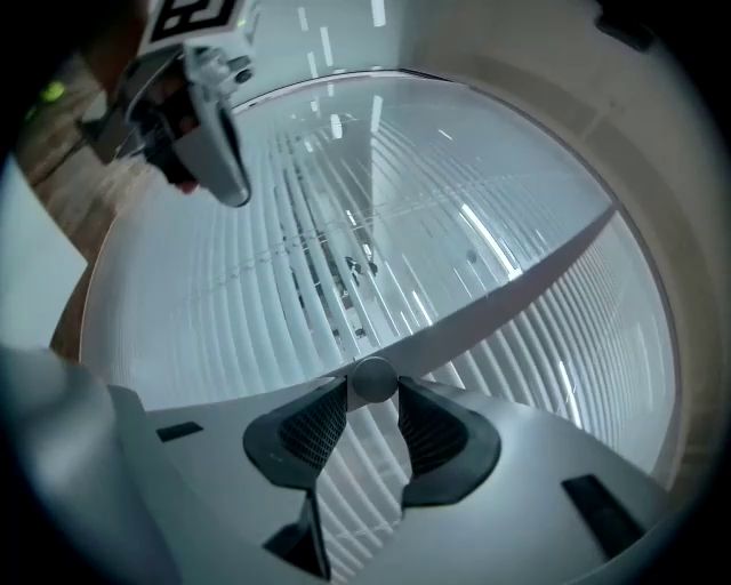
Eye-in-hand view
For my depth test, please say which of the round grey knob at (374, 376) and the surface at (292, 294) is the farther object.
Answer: the surface at (292, 294)
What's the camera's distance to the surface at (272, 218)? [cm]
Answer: 20.3 centimeters
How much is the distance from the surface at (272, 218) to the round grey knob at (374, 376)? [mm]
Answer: 221 millimeters
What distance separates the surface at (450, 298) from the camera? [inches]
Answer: 6.1 inches
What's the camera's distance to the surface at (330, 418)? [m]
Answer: 0.088 meters
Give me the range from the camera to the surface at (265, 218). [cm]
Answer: 20.4 centimeters
